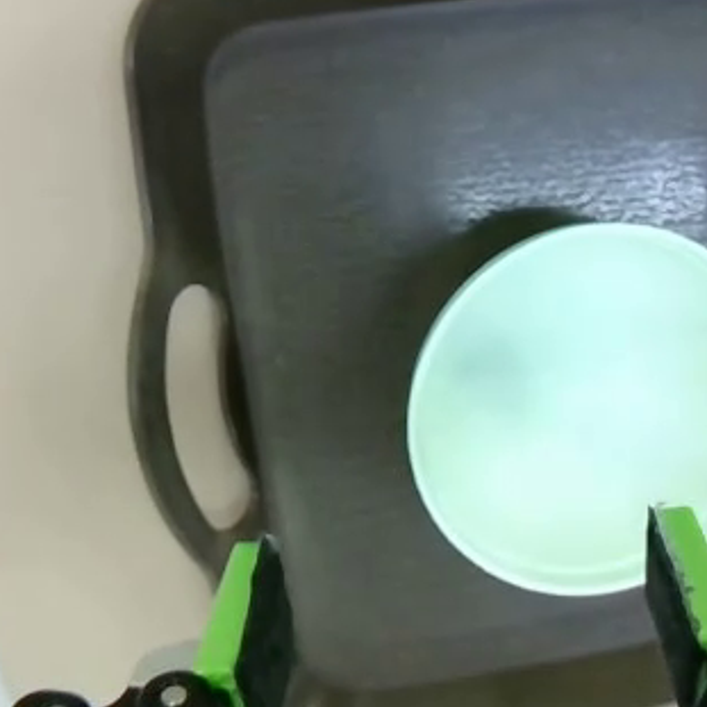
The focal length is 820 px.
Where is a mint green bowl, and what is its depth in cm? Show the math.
Location: (596, 380)
Endpoints: (594, 226), (594, 594)
Size in pixels = 594 - 226 = 368 px
Real size ~ 12.0 cm
Depth = focal length * real size / size in pixels = 820 * 12.0 / 368 = 26.7 cm
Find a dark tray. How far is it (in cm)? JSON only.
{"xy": [369, 112], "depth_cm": 27.9}
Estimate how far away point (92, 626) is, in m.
0.286
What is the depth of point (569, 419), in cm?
27.8
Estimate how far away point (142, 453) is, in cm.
28.2
